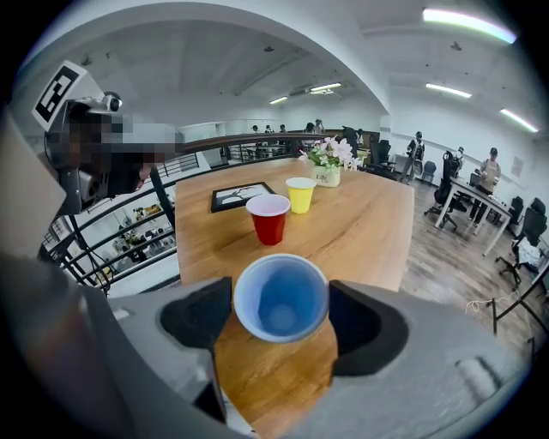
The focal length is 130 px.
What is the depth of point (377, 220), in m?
0.289
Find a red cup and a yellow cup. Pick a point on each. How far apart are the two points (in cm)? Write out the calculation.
Red cup: pixel (268, 218), depth ≈ 19.2 cm
Yellow cup: pixel (300, 194), depth ≈ 29.3 cm
Offset across the image ≈ 8.5 cm
Depth offset = 29.3 - 19.2 = 10.1 cm
Total distance = √(offset across the image² + depth offset²) = √(8.5² + 10.1²) = 13.2 cm
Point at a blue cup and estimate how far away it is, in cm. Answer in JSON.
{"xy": [281, 298], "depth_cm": 10.5}
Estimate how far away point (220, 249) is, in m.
0.229
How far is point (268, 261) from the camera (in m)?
0.102
